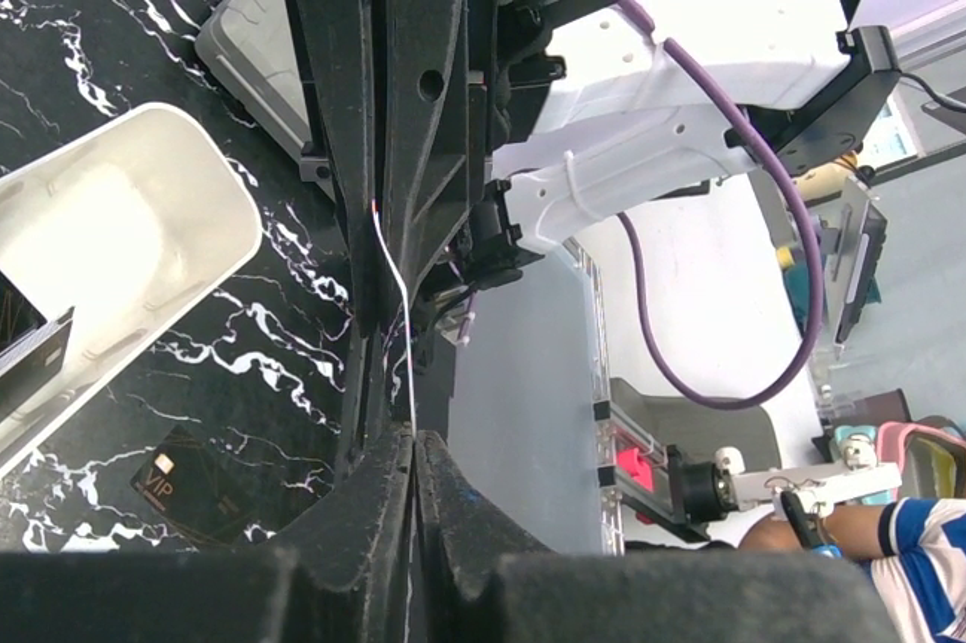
Which way, left or right, should you tell someone standing behind the camera and facing the same way to turn so the black credit card at (183, 482) is straight ahead?
Answer:
left
Which vertical line of a 3x3 composition grid lies closer to the black credit card at (183, 482): left or right?
Answer:
left
